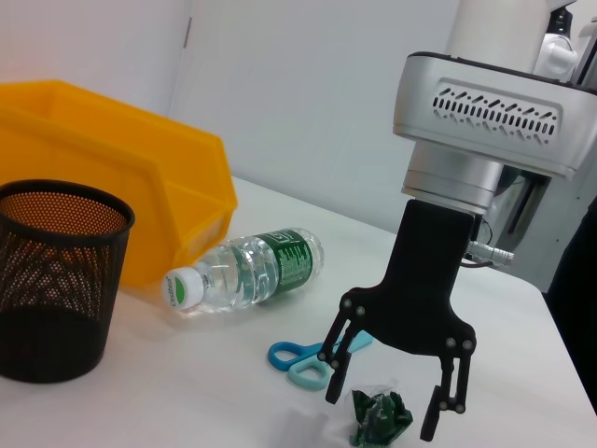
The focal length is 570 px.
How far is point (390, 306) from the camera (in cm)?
34.4
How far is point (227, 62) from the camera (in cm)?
83.0
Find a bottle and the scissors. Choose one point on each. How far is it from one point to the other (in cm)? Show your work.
Bottle: at (244, 271), depth ≈ 47.6 cm
Scissors: at (307, 360), depth ≈ 44.7 cm
Gap across the image ≈ 8.6 cm
Depth gap = 47.6 − 44.7 = 2.9 cm
Straight-line distance = √(gap across the image² + depth gap²) = √(8.6² + 2.9²) = 9.1 cm
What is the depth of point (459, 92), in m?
0.290
